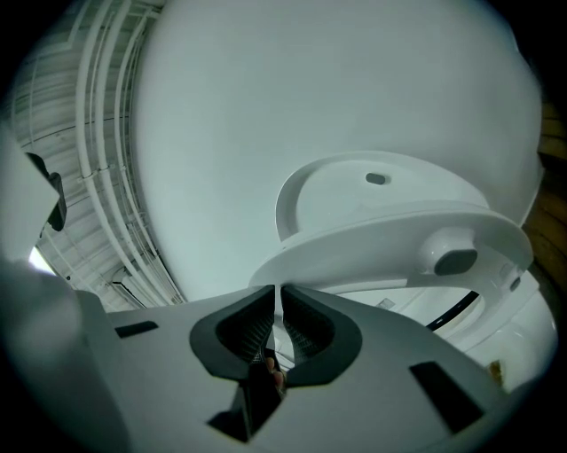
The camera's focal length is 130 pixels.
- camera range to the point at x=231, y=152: 0.405 m
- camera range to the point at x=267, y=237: 0.482 m
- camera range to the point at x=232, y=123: 0.356 m
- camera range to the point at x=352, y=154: 0.238 m
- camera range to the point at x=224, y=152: 0.418 m
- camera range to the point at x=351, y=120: 0.223 m
